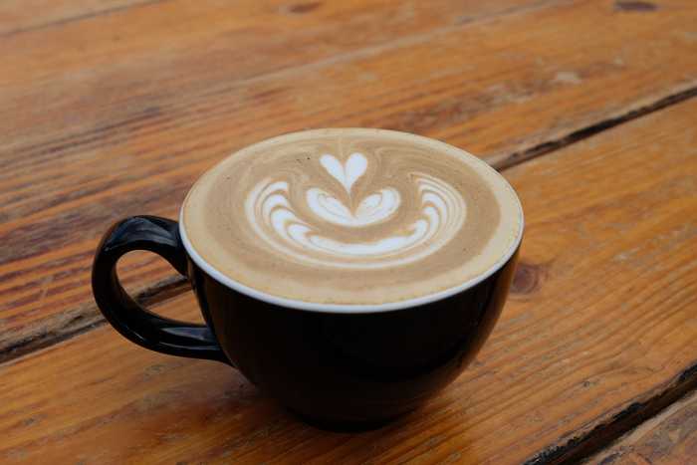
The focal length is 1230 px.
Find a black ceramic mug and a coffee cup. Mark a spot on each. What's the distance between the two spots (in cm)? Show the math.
Black ceramic mug: at (310, 335), depth ≈ 35.8 cm
Coffee cup: at (331, 269), depth ≈ 36.9 cm
Gap across the image ≈ 2.0 cm
Depth gap = 36.9 - 35.8 = 1.1 cm
Straight-line distance = sqrt(gap across the image^2 + depth gap^2) = sqrt(2.0^2 + 1.1^2) = 2.3 cm
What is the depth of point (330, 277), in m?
0.36
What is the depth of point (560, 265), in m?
0.49
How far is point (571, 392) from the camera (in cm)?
42.4
